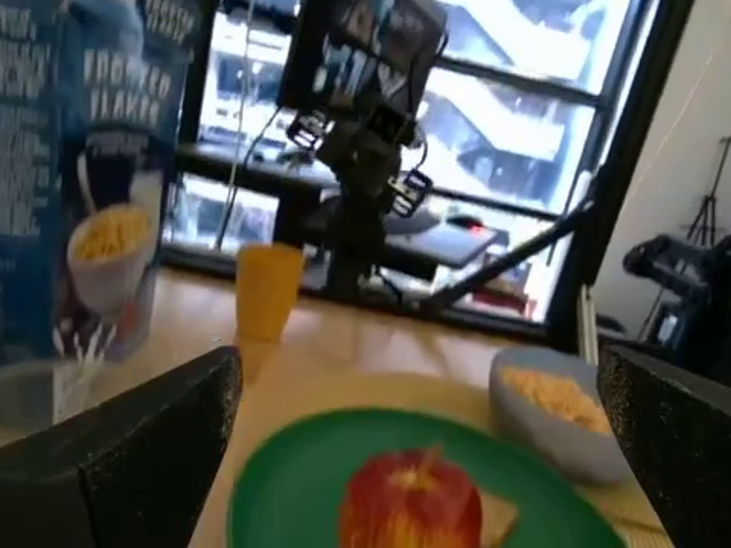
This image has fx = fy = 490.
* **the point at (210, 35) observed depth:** 3.8 feet
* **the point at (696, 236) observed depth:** 11.5 feet
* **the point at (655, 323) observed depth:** 10.3 feet
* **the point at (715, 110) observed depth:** 10.7 feet
